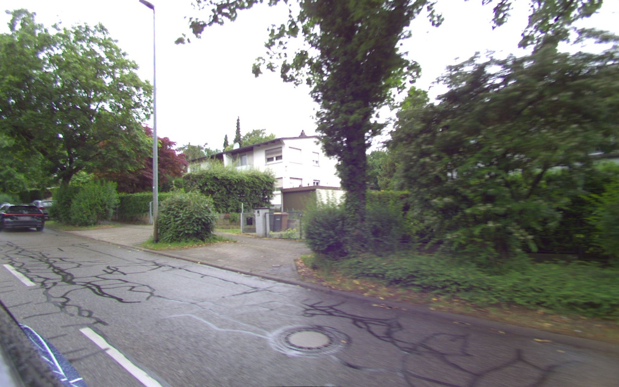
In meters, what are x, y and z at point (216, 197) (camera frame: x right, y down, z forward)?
(-4.83, 0.27, 17.69)

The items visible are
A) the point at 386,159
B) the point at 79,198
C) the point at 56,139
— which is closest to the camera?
the point at 386,159

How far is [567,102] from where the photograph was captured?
4469 mm

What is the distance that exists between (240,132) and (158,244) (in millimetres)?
47361

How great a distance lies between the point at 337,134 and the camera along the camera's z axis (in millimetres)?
6885

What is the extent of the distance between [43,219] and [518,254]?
1939cm

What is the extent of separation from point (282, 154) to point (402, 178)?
2020cm

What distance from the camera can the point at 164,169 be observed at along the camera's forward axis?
2672 centimetres

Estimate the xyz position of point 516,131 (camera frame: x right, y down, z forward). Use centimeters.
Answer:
(309, -86, 469)

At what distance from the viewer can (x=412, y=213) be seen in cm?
670

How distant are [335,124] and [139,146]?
1711cm

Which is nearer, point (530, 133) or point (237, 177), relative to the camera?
point (530, 133)

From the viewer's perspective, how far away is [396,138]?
6.22 metres

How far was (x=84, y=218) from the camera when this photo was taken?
18.1 meters

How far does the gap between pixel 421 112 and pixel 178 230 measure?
9.22 m

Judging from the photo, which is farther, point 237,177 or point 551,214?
point 237,177

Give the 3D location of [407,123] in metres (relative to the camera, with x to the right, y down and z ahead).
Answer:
(2.12, -1.36, 6.59)

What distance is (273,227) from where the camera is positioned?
1323 centimetres

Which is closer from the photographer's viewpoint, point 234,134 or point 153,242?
point 153,242

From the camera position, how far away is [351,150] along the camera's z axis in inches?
278

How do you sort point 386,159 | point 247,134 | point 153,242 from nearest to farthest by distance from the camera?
point 386,159
point 153,242
point 247,134

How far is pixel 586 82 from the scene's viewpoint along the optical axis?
434cm

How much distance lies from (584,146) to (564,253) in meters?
4.03
